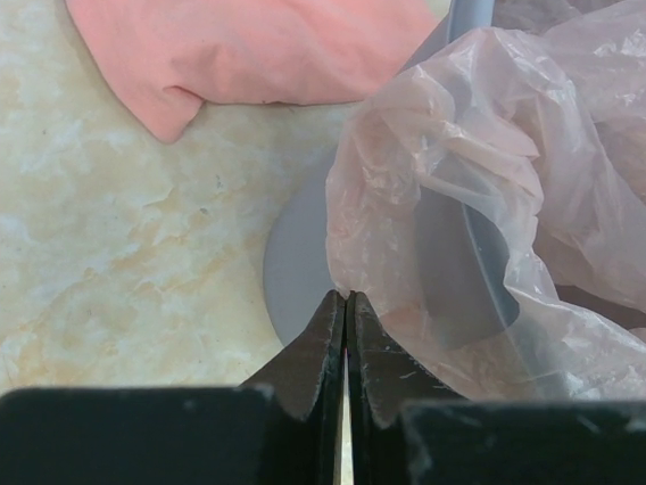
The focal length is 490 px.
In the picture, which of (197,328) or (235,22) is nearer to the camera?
(197,328)

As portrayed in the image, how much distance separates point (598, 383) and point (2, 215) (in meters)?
0.336

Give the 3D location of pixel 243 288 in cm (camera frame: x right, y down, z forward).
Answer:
(-5.8, 3.4, 36.6)

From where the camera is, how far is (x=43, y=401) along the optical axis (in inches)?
1.42

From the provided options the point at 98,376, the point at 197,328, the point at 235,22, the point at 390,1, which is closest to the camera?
the point at 98,376

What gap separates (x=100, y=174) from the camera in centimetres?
34.3

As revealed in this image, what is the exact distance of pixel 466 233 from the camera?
13.5 cm

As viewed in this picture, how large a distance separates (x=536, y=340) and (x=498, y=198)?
1.54 inches

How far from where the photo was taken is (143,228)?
347 millimetres

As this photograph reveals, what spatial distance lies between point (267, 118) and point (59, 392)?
38.3 cm

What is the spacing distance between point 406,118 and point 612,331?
0.255ft

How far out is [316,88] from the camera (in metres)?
0.411

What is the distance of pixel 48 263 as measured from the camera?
319mm

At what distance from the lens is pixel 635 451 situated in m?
0.032

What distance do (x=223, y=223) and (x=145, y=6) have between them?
0.526ft

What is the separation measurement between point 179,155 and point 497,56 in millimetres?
283

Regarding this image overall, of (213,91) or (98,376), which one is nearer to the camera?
(98,376)

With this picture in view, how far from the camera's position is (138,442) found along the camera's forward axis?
3.4 cm

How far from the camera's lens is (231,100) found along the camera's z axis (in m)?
0.385

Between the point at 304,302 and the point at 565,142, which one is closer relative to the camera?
the point at 565,142

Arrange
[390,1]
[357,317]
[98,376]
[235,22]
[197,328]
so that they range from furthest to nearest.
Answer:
[390,1] → [235,22] → [197,328] → [98,376] → [357,317]

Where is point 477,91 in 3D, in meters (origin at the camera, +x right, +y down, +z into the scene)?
(0.041, -0.040, 0.129)

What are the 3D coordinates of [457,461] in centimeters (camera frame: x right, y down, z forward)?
(0.9, 1.5, 3.2)
